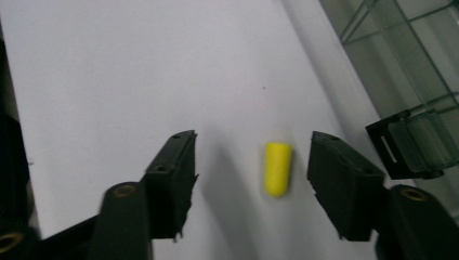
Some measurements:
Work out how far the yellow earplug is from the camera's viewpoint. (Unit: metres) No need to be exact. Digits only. 0.11
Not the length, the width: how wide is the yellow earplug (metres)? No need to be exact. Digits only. 0.01
